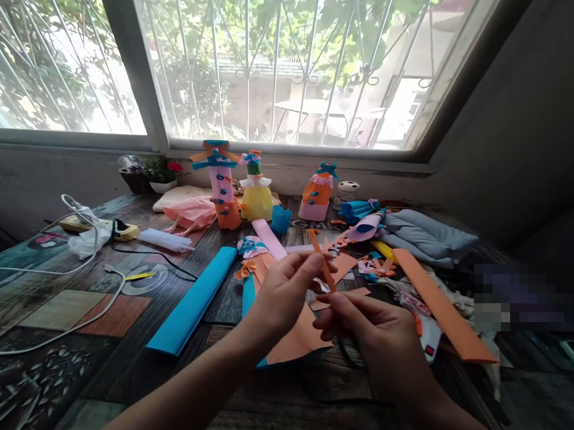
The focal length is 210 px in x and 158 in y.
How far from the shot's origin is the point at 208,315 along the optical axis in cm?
33.0

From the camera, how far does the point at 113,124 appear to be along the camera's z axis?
2523 millimetres

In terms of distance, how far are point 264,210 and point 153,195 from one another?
466 mm

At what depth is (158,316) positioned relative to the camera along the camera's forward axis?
332mm

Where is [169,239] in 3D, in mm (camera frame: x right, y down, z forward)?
(-273, 77, 459)

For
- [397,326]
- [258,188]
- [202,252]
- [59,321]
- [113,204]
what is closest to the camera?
[397,326]

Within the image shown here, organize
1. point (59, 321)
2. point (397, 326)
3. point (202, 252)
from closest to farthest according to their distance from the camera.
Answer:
point (397, 326), point (59, 321), point (202, 252)

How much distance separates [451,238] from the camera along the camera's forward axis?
518 mm

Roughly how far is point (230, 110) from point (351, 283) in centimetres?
444.6

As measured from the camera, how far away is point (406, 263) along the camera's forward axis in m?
0.443

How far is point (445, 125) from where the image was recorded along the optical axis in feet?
2.136

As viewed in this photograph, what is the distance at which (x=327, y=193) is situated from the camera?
0.599m

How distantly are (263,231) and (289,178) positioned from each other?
1.245 ft

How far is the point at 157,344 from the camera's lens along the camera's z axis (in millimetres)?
268

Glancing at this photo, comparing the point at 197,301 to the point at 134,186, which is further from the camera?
the point at 134,186

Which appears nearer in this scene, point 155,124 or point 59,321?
point 59,321

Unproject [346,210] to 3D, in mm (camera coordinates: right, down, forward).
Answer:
(178, -20, 640)

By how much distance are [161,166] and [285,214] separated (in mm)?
555

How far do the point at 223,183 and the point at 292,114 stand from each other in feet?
10.079

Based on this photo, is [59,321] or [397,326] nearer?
[397,326]

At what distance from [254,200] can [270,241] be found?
164 millimetres

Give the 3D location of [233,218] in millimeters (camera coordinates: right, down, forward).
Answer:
(-148, 13, 559)

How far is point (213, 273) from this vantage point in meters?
0.395
